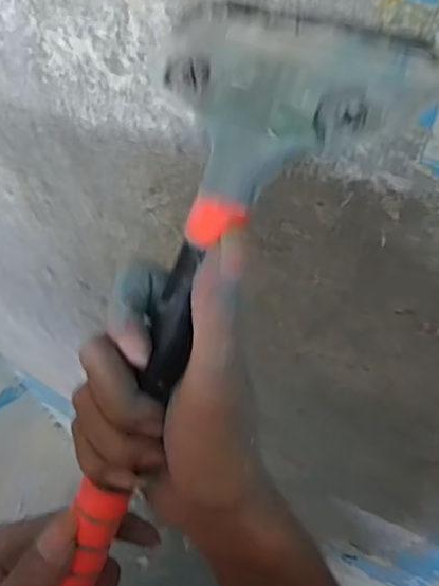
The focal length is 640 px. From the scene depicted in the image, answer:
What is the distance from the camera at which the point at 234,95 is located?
0.232m

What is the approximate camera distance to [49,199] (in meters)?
0.484

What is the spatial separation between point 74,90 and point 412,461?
39.3cm

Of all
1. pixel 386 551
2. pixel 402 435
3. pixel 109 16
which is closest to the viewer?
pixel 109 16

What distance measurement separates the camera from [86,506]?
0.284m

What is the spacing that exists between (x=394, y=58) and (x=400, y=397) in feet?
0.945

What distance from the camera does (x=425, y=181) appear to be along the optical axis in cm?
26.6

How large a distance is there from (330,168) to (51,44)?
15.4 cm

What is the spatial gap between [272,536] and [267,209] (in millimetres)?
164

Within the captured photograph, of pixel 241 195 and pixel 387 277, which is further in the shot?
pixel 387 277

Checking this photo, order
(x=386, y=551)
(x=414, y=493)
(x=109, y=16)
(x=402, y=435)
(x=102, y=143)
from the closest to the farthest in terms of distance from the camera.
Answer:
(x=109, y=16), (x=102, y=143), (x=402, y=435), (x=414, y=493), (x=386, y=551)

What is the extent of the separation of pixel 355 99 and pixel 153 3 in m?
0.099

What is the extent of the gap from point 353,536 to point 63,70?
77.9 cm

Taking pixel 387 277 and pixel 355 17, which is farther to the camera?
pixel 387 277

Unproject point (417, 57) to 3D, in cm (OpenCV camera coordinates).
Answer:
(6.4, -7.6, 21.1)

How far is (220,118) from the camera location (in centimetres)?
23.5

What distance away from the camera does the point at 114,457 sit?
0.264m

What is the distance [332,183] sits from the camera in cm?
29.5

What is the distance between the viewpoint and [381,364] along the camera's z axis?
1.399ft

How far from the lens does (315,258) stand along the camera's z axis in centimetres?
35.7

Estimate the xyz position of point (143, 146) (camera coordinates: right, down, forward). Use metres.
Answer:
(-0.042, -0.081, 0.355)

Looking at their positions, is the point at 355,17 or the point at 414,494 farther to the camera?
the point at 414,494

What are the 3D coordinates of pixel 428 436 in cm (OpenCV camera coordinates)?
(15.1, 10.4, 47.1)
